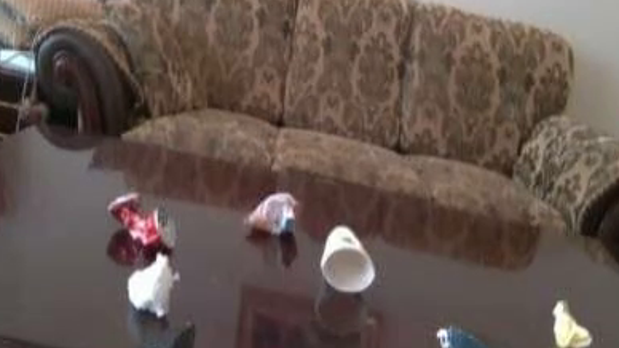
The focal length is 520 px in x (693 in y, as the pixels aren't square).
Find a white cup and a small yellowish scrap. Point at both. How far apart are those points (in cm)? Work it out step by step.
White cup: pixel (345, 261), depth ≈ 85.9 cm
Small yellowish scrap: pixel (570, 329), depth ≈ 83.0 cm
Difference in the image plane ≈ 36.9 cm
Depth difference = 85.9 − 83.0 = 2.9 cm
Straight-line distance = √(difference in the image plane² + depth difference²) = √(36.9² + 2.9²) = 37.0 cm
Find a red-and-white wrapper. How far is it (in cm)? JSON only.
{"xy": [137, 224], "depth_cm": 87.1}
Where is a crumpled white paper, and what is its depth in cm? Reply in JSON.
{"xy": [155, 286], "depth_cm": 68.2}
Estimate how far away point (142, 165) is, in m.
1.25
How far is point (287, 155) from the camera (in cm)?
185.9
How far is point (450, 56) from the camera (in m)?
2.36
